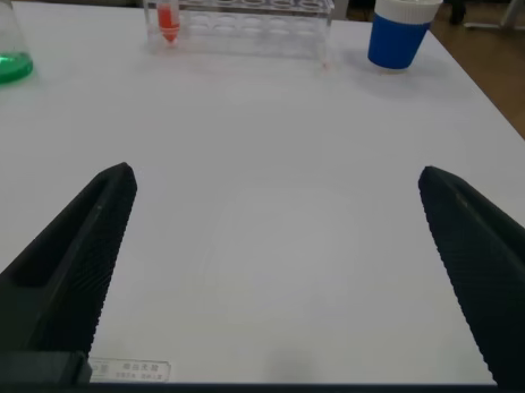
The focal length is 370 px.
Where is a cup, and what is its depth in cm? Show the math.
Position in the image: (407, 3)
Opposite edges: (373, 23), (427, 31)
Apparent span = √((427 − 373)² + (31 − 23)²) = 55 px
Actual span ≈ 6.6 cm
Distance = focal length × actual span ÷ apparent span = 370 × 6.6 ÷ 55 = 44.4 cm
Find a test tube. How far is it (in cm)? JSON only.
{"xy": [170, 23], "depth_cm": 47.9}
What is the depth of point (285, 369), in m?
0.215
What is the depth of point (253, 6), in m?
0.468
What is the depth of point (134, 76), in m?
0.454
